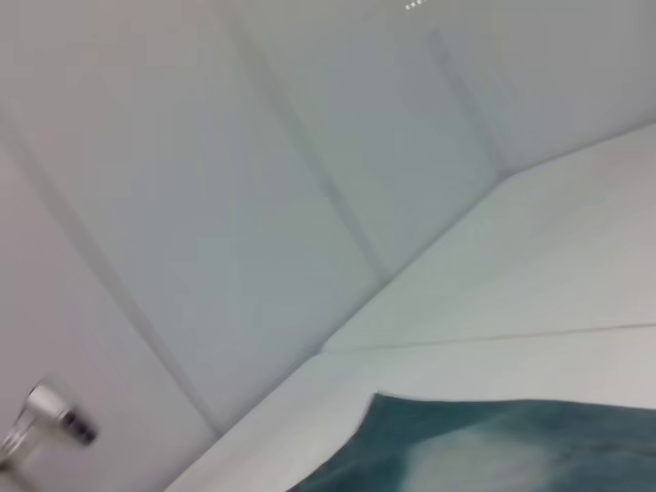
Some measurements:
pixel <51, 44> or the shorts at pixel <492, 451> in front: shorts at pixel <492, 451>
closer one (pixel <450, 119>, pixel <615, 280>): pixel <615, 280>
distance camera to pixel <444, 66> (millimeters): 1199
